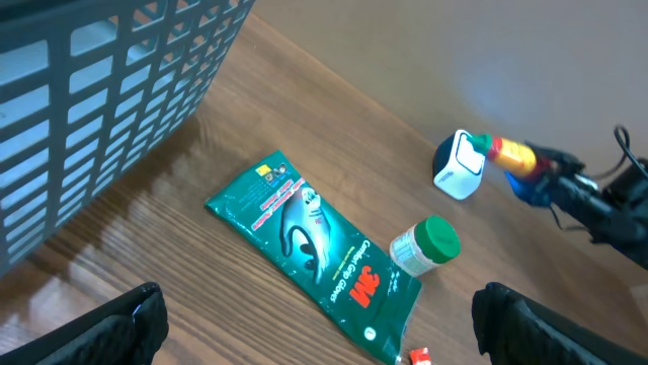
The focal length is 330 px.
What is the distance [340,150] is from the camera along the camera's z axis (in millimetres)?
586

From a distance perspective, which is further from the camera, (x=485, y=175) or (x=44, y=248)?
(x=485, y=175)

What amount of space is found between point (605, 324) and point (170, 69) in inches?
38.81

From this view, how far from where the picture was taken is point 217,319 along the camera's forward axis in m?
0.324

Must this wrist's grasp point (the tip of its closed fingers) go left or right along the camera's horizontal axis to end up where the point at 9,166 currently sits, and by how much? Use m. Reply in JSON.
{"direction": "left", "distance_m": 0.159}

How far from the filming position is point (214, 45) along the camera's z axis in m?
0.344

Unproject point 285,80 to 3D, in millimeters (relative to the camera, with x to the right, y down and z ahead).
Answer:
(-77, -193, 619)

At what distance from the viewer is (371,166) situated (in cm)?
60.7

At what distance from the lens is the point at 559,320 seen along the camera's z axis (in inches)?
2.72

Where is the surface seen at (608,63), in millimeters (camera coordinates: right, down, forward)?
(523, -222, 603)

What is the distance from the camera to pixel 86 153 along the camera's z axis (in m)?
0.236

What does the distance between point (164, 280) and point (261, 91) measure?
1.161ft

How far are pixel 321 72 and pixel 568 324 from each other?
69.7cm

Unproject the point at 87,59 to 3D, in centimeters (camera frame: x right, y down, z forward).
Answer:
(-11.9, -6.2, 16.3)

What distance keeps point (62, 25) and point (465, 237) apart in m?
0.655

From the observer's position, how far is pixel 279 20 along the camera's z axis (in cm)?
69.9

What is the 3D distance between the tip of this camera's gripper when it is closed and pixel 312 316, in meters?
0.308

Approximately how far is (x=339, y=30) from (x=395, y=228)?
0.424 metres

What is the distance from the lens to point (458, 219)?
66.5 cm

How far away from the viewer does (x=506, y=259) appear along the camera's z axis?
67.6cm

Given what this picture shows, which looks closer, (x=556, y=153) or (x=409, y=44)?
(x=556, y=153)

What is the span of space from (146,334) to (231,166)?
36.9 centimetres

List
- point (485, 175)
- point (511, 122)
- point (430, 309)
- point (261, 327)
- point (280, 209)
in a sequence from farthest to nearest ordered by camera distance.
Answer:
point (485, 175), point (511, 122), point (430, 309), point (280, 209), point (261, 327)

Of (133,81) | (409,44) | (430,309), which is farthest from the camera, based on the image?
(409,44)

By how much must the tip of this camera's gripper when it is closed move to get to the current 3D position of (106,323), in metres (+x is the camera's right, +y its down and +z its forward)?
(-0.047, -0.003, -0.024)

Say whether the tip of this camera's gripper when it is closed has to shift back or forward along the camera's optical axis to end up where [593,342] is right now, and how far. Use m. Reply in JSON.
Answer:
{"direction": "back", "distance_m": 0.034}
